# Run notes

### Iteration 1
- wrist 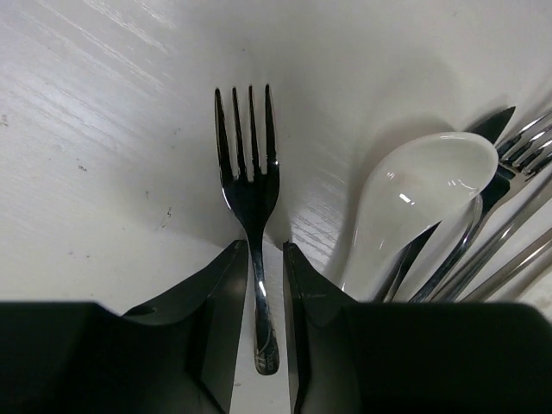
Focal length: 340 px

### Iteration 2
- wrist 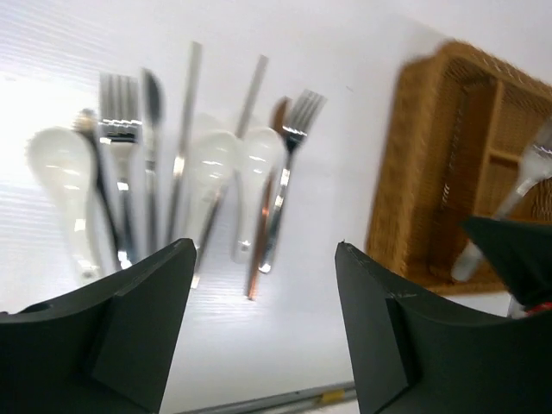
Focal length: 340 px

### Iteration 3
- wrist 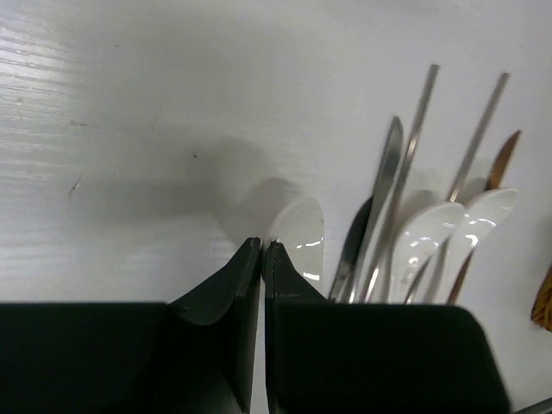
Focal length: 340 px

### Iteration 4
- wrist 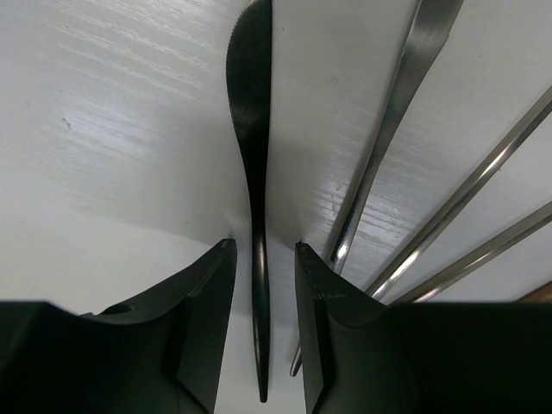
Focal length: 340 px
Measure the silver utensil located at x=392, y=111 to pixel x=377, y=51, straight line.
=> About 2.2cm.
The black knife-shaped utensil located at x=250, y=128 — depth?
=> Approximately 12.2cm.
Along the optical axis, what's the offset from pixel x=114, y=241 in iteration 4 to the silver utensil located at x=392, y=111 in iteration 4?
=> Around -2.7cm, I think.
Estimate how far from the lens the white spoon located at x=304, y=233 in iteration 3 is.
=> The depth is 17.7cm.
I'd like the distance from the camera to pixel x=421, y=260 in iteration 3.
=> 22.9cm.
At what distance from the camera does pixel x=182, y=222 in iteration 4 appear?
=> That's 14.3cm.
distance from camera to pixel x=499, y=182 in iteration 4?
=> Around 13.7cm.
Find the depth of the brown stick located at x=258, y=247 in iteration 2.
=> 35.0cm or so.
